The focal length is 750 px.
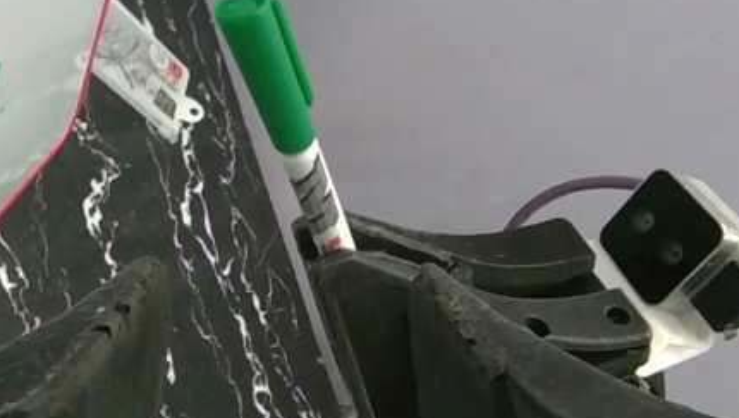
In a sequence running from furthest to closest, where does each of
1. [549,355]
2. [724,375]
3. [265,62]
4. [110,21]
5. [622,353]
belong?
[724,375] → [110,21] → [622,353] → [265,62] → [549,355]

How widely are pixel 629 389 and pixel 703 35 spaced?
22.95 inches

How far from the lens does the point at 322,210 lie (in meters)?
0.19

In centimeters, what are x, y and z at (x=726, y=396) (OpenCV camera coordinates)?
(28.9, 15.3, 63.7)

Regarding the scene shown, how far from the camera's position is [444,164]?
690 millimetres

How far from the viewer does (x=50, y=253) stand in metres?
0.46

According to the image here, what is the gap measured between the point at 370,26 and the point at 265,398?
34.9 cm

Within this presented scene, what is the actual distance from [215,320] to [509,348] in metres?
0.53

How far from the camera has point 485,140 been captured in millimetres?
672

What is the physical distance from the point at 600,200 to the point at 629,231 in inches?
14.13

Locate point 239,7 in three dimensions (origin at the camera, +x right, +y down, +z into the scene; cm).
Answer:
(-2.7, -4.1, 14.9)

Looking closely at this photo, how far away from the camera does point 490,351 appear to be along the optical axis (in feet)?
0.31

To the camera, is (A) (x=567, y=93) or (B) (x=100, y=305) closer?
(B) (x=100, y=305)

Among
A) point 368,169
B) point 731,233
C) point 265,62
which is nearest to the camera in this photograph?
point 265,62

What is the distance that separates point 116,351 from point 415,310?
58 mm

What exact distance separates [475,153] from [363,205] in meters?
0.12

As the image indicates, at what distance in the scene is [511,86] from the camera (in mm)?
658

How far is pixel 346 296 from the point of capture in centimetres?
20.6

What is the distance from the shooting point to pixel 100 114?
538 millimetres

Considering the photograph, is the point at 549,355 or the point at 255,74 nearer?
the point at 549,355

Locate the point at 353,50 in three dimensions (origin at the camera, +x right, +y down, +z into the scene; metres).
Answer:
(-0.016, -0.150, 0.703)

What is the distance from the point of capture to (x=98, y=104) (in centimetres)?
53.8

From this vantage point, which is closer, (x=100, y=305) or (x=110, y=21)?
(x=100, y=305)
